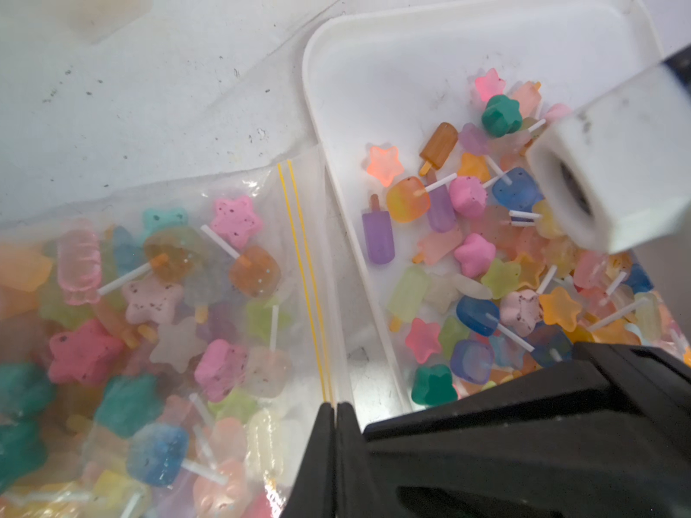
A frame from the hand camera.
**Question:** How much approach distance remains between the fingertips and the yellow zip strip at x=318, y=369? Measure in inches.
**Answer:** 1.8

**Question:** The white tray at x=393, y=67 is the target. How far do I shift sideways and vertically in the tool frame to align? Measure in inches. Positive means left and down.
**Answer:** [-1.2, -4.1]

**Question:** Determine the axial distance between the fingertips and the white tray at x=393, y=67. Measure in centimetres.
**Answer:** 13.9

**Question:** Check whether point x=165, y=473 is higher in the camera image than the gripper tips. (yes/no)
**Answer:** No

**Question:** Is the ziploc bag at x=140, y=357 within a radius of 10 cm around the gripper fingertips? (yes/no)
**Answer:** Yes

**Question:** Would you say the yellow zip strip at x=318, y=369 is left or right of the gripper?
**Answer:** left

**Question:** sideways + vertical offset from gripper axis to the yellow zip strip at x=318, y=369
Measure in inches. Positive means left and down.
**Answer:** [0.4, 1.1]

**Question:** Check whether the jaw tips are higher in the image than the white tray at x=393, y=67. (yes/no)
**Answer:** No

